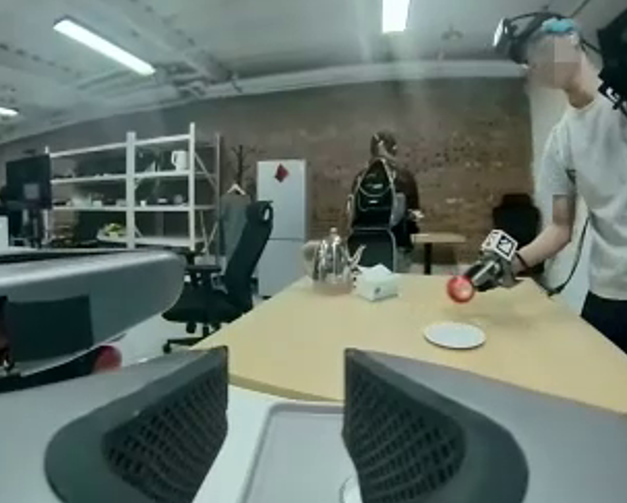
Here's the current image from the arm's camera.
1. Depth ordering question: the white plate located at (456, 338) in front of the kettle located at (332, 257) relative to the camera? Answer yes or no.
yes
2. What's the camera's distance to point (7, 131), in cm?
about 452.5 cm
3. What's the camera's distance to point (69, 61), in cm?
about 267.6 cm
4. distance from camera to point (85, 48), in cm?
about 249.6 cm
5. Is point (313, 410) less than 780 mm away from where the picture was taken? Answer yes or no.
yes
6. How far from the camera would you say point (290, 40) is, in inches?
about 113.5 in
